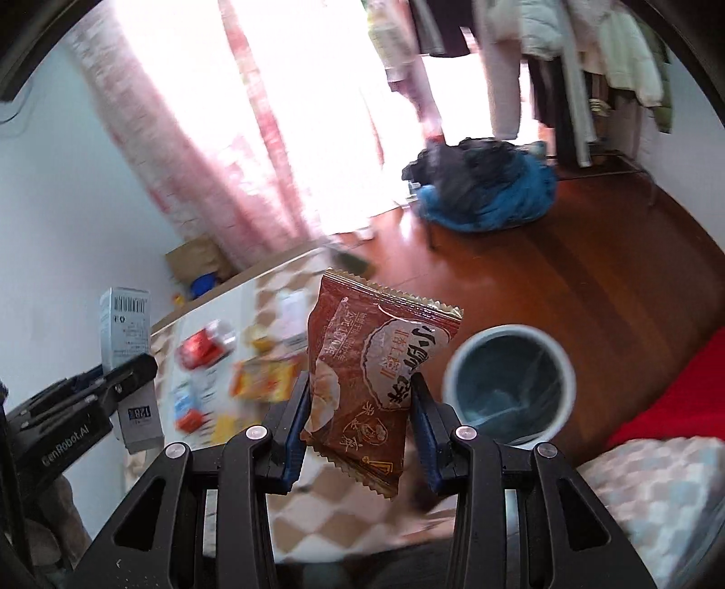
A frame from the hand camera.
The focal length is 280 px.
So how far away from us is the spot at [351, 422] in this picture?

Roughly 9.8 cm.

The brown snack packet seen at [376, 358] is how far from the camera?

Roughly 9.9 cm.

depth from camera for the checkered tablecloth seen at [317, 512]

Roughly 25.5 cm.

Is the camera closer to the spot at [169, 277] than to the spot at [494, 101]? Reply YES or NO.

NO.

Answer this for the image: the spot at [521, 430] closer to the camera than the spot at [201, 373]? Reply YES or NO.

NO.

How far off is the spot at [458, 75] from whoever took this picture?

Roughly 81.6 cm.

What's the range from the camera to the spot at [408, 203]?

Roughly 128.2 cm.

